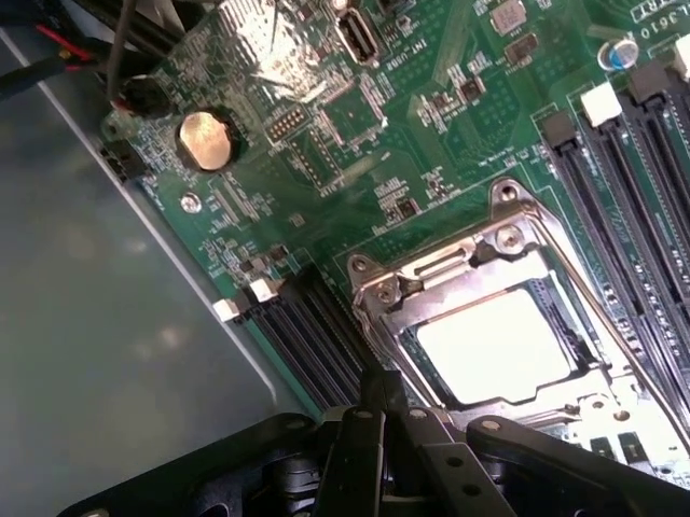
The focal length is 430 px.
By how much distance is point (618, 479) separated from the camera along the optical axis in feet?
0.257

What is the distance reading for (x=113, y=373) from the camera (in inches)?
5.27

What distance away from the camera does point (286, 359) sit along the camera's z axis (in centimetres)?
17.9

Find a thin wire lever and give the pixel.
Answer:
[590,295]

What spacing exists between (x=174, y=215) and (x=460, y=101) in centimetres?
11.6

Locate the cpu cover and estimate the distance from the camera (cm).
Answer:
(431, 274), 14.2 cm

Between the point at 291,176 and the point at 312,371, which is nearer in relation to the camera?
the point at 291,176

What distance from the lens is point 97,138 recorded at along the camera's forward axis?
16.0 centimetres

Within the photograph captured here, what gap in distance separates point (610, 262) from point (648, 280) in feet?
0.040

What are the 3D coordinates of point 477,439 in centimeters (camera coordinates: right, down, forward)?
(3.1, 4.1, 9.9)

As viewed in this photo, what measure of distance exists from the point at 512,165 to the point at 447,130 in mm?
22

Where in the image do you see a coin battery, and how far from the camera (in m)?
(206, 140), 0.146 m

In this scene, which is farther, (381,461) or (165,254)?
(165,254)

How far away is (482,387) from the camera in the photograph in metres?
0.154

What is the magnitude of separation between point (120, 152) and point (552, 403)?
182 mm

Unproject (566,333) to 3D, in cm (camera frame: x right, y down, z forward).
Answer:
(7.4, 2.3, 14.0)

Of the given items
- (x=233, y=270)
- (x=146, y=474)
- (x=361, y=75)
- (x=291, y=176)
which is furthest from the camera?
(x=233, y=270)

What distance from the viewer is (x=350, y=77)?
0.423ft

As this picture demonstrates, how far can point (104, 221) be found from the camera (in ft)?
0.498

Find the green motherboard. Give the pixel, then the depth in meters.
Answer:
(356, 120), 0.134 meters

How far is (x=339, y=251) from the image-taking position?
15.6 cm
